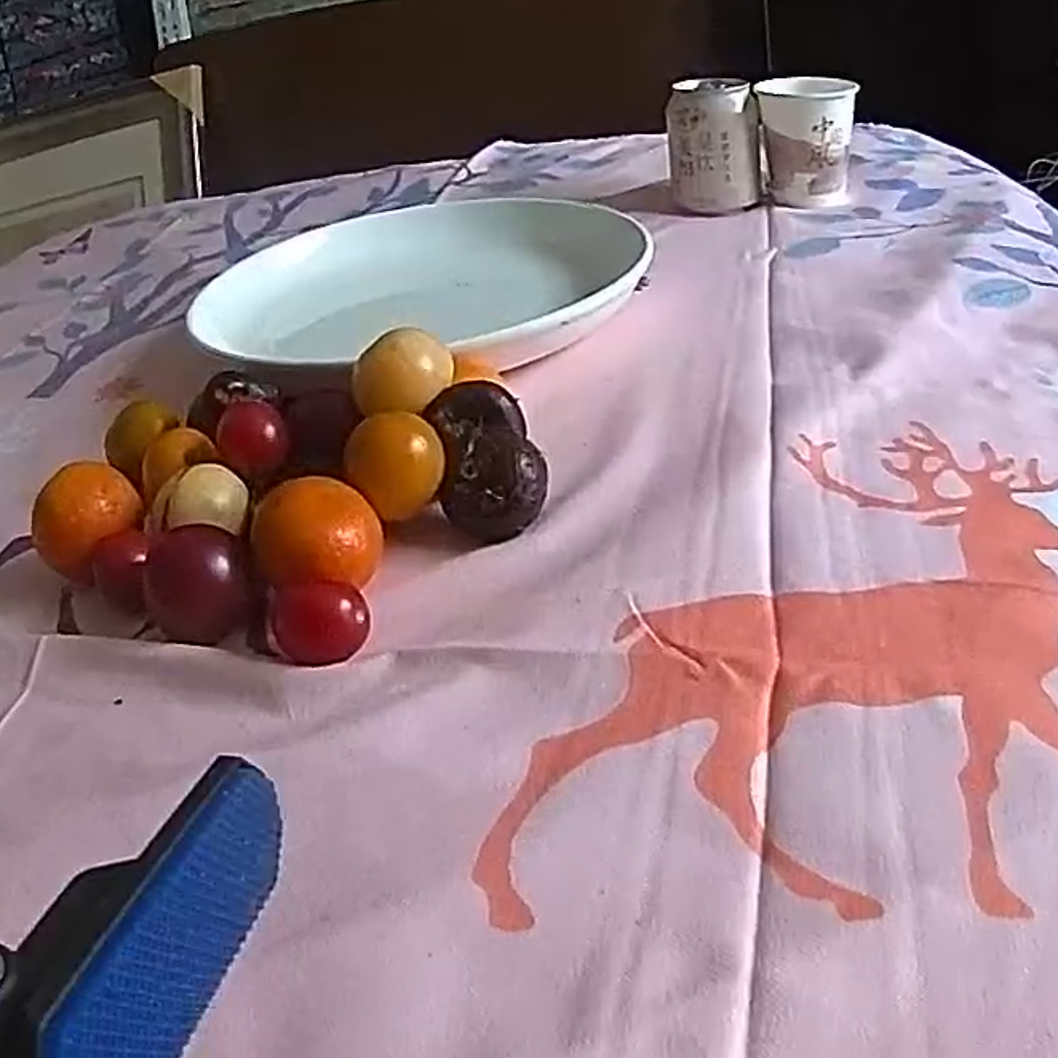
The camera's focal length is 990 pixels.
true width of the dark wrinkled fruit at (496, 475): 38 millimetres
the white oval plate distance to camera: 568 millimetres
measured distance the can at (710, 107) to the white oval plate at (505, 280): 196 millimetres
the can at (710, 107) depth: 637 millimetres
